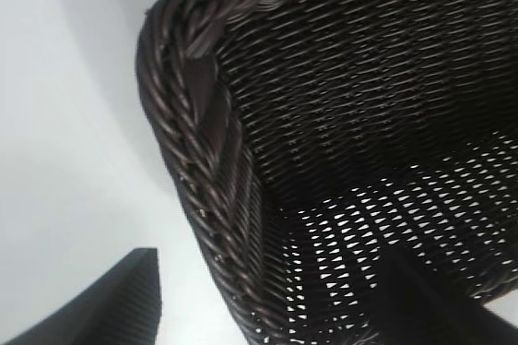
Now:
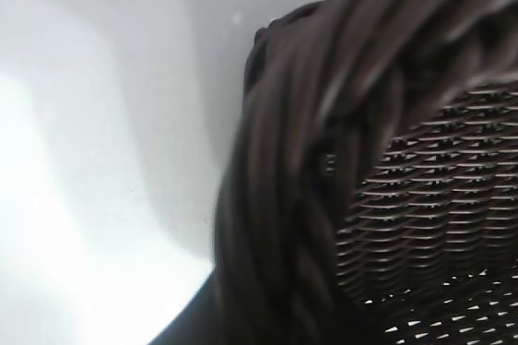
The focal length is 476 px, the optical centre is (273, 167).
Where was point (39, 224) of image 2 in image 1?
[118, 157]
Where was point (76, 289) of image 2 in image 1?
[144, 201]
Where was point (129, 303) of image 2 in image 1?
[178, 210]
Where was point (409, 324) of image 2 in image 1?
[370, 214]
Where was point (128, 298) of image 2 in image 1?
[177, 207]
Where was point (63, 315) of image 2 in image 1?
[138, 219]
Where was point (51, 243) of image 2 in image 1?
[126, 169]
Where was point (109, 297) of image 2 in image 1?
[165, 206]
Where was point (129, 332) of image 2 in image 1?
[180, 232]
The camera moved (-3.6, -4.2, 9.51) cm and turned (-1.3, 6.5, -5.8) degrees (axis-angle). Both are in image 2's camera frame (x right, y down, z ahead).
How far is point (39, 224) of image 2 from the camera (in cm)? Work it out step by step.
Match in image 1: (118, 157)
Lens distortion: small
With the camera's turn undone = (118, 157) rotated by (1.3, -6.5, 5.8) degrees = (58, 126)
Shift in y = 126 - 224 = -98 px
Pixels from centre = 126 - 167 = -41 px
Depth = (focal length * move down - pixels from centre * move ahead) / shift = (476 * (-4.2) - (-41) * 9.51) / (-98) = (-1999.2 - (-389.91)) / (-98) = -1609.29 / (-98) = 16.4 cm
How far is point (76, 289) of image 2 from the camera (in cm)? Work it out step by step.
Match in image 1: (144, 201)
Lens distortion: small
With the camera's turn undone = (144, 201) rotated by (1.3, -6.5, 5.8) degrees = (82, 175)
Shift in y = 175 - 289 = -114 px
Pixels from centre = 175 - 167 = 8 px
Depth = (focal length * move down - pixels from centre * move ahead) / shift = (476 * (-4.2) - 8 * 9.51) / (-114) = (-1999.2 - 76.08) / (-114) = -2075.28 / (-114) = 18.2 cm
